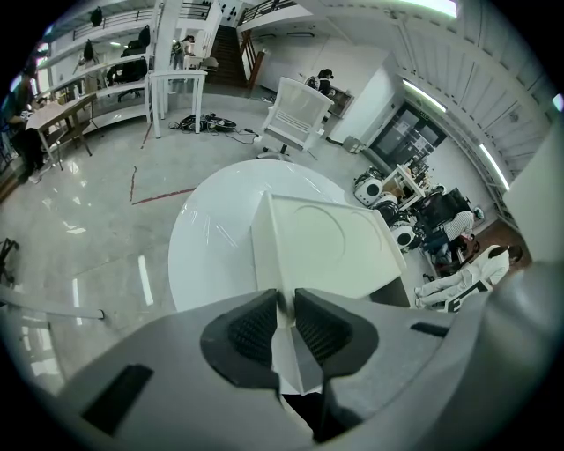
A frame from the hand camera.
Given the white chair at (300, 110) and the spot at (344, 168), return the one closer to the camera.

white chair at (300, 110)

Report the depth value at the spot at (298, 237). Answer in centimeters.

13.5

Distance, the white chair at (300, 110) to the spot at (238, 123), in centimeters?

147.0

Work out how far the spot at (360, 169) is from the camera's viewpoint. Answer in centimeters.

293.3

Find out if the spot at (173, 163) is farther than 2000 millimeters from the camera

No

